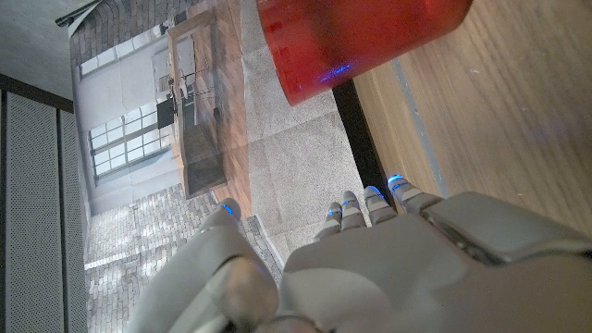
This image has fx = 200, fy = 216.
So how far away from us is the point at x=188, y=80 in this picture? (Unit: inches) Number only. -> 23.2
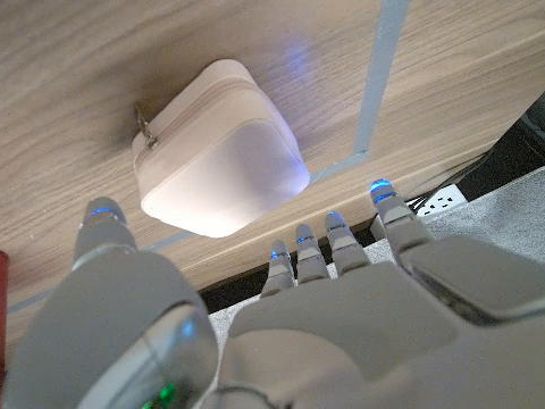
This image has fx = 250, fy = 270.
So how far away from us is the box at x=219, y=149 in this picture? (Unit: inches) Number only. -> 5.2
